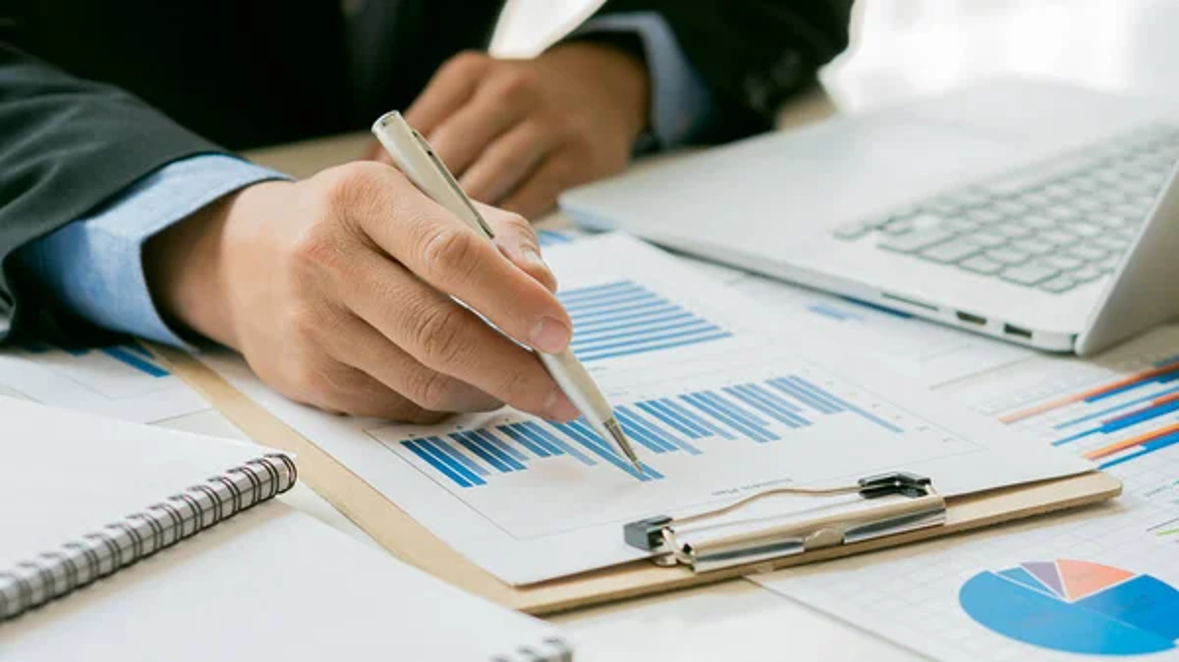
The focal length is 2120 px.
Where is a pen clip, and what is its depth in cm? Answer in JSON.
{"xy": [452, 183], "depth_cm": 65.9}
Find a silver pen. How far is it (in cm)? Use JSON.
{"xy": [464, 209], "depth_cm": 65.8}
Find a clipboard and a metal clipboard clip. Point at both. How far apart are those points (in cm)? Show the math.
Clipboard: pixel (598, 580), depth ≈ 57.5 cm
Metal clipboard clip: pixel (788, 531), depth ≈ 58.5 cm
Difference in the image plane ≈ 5.4 cm
Depth difference = 58.5 − 57.5 = 1.0 cm
Distance = √(difference in the image plane² + depth difference²) = √(5.4² + 1.0²) = 5.5 cm
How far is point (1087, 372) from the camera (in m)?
0.73
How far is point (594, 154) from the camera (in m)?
0.95
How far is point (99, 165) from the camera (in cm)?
75.2
